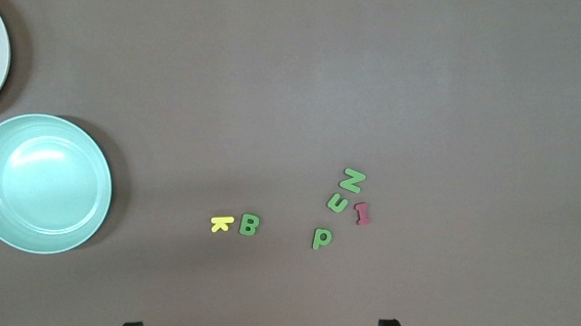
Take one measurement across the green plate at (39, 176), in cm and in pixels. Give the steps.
True size ≈ 19.7 cm
Edge pixels: (39, 114), (39, 252)
Apparent size = 252 - 114 = 138 px
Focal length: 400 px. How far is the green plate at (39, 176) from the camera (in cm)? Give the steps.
Distance = focal length · true size / apparent size = 400 · 19.7 / 138 = 57.1 cm
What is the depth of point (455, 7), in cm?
55.7
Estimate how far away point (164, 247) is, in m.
0.593
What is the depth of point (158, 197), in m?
0.583
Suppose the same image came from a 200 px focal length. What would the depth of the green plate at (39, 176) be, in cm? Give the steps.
Distance = focal length · true size / apparent size = 200 · 19.7 / 138 = 28.6 cm
